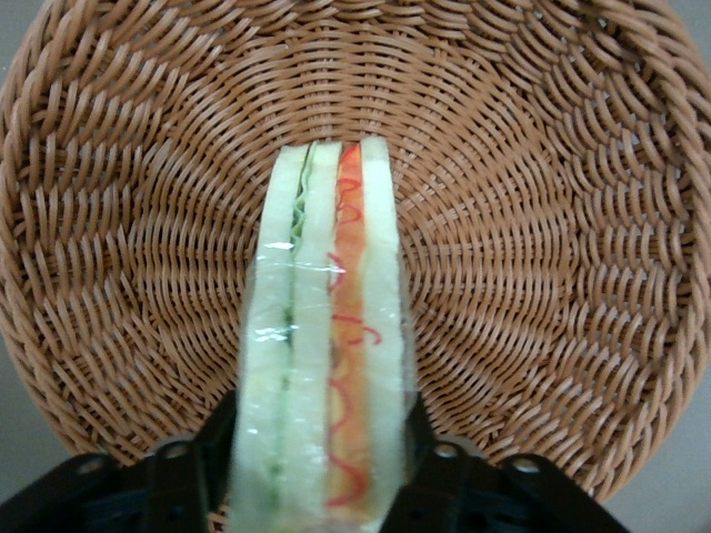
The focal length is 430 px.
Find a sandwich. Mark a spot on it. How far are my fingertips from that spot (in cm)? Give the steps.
Where the fingertips would meet: pixel (326, 410), depth ≈ 16.3 cm
Sandwich: pixel (322, 366), depth ≈ 14.0 cm
Forward = object depth − fingertip depth = 14.0 − 16.3 = -2.3 cm
Right of the fingertips ≈ 0.1 cm
Down from the fingertips ≈ -2.2 cm
Straight-line distance = √(forward² + right² + down²) = √((-2.3)² + 0.1² + (-2.2)²) = 3.2 cm
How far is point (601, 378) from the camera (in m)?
0.19
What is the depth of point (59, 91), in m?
0.16
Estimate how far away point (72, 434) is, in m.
0.19
